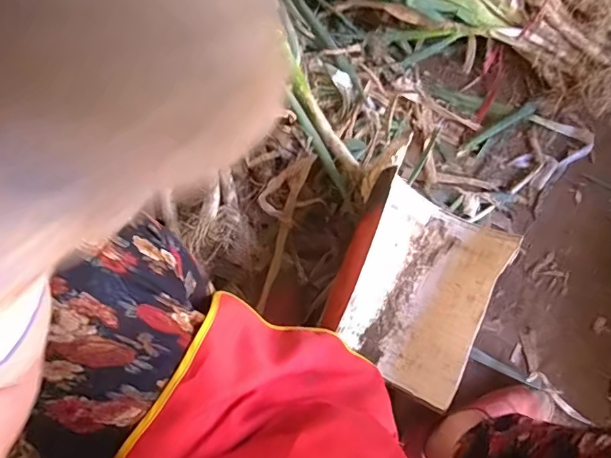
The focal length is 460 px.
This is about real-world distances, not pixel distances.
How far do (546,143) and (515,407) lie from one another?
51.5 cm

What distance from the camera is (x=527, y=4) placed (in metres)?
0.841

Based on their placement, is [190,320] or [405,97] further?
[405,97]

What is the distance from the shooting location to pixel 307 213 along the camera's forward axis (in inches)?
31.08

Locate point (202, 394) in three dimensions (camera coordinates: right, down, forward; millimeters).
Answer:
(-90, 144, 405)

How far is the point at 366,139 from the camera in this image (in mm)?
885

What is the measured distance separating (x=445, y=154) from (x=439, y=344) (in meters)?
0.370

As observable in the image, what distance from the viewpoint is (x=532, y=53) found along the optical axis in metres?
0.880

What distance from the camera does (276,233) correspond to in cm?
78.0

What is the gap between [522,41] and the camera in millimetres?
873

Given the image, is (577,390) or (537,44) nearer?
(577,390)

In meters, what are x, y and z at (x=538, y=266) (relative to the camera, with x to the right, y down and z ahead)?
(0.427, 0.069, 0.850)

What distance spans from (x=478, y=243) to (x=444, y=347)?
0.637 ft

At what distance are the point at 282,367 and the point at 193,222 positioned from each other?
1.004 ft

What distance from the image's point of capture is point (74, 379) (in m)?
0.367

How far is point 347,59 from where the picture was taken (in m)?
0.900

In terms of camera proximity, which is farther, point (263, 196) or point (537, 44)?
point (537, 44)

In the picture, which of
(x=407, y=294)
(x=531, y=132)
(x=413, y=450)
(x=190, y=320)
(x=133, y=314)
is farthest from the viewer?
(x=531, y=132)

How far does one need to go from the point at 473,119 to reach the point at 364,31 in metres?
0.290

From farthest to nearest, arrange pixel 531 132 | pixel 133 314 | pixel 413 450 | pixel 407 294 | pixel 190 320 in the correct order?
pixel 531 132 → pixel 407 294 → pixel 413 450 → pixel 190 320 → pixel 133 314

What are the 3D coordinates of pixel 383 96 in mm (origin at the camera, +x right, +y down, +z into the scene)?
(157, -266, 931)

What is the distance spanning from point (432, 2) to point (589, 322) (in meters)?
0.642

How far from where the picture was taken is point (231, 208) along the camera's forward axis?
735 mm
